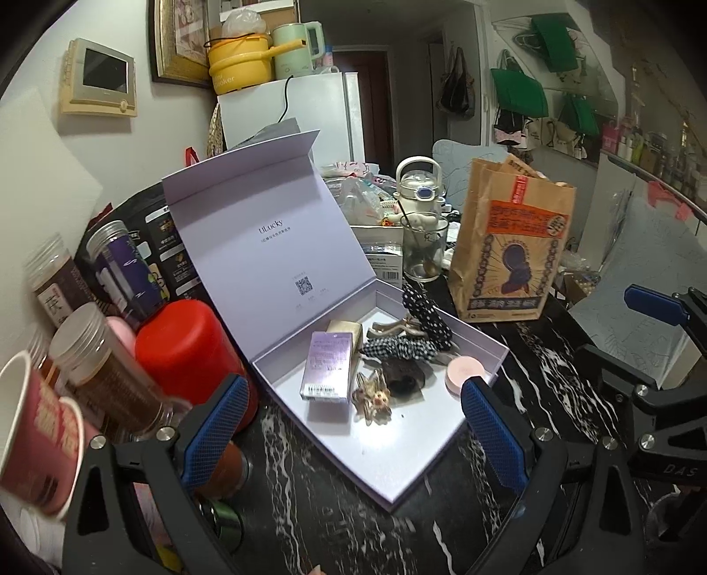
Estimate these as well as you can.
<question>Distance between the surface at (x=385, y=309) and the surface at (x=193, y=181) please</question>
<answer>33.2 cm</answer>
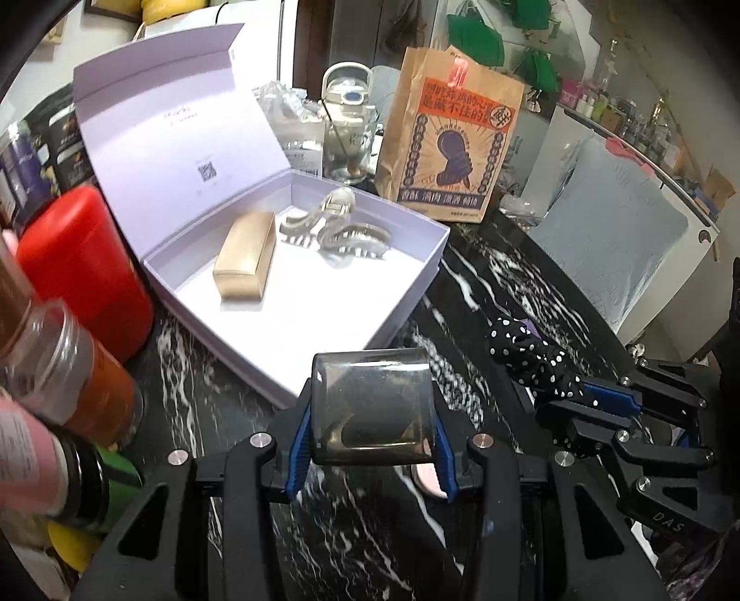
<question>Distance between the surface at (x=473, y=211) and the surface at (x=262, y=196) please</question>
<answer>29.5 cm</answer>
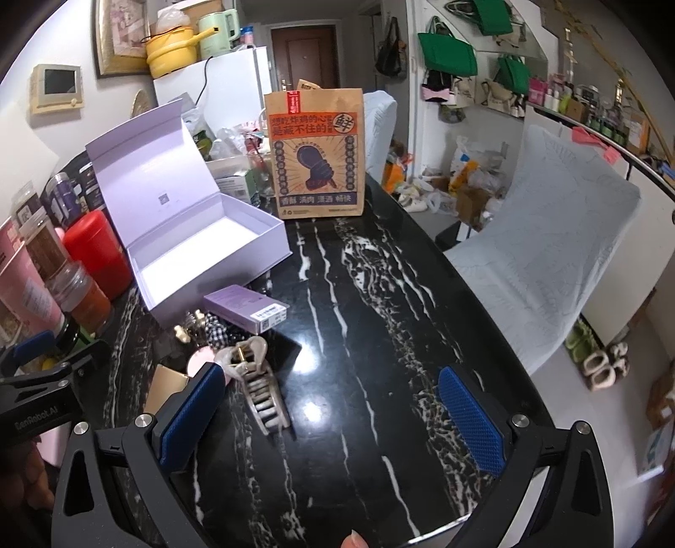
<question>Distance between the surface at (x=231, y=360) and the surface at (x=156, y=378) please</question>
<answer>8.3 cm</answer>
